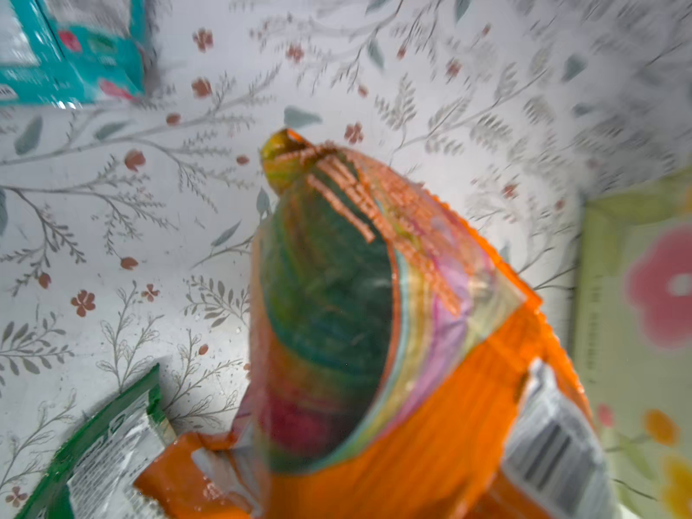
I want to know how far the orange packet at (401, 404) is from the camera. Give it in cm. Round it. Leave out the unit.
5
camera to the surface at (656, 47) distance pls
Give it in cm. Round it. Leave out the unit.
26
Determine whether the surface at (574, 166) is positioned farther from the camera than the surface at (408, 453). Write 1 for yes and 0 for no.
1
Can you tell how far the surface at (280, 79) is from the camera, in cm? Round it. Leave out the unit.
25
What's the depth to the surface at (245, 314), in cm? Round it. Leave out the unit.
23
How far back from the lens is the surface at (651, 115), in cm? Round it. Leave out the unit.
25
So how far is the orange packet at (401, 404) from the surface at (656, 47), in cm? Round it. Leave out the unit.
42
